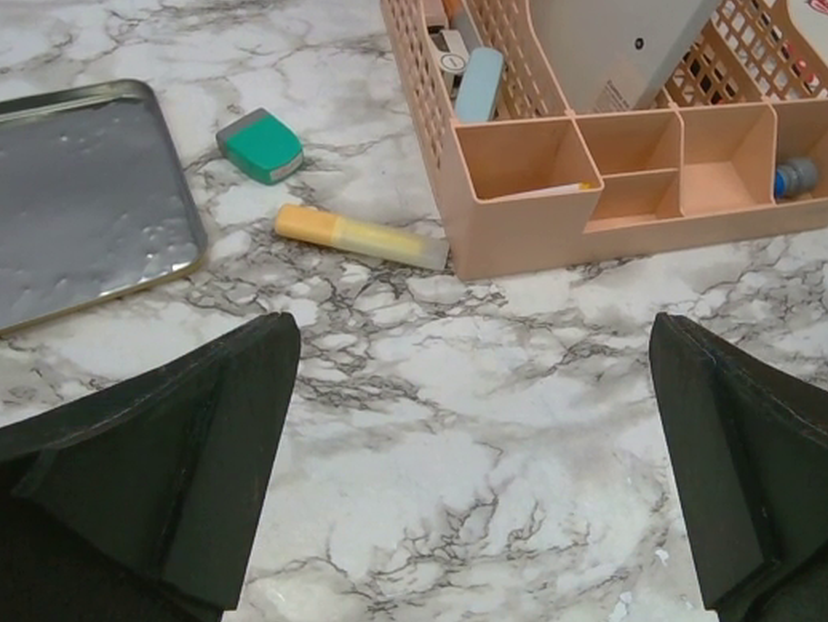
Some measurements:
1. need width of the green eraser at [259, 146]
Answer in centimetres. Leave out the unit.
5.6
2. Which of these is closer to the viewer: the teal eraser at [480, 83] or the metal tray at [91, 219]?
metal tray
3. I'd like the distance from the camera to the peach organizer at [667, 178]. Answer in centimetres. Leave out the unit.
44.7
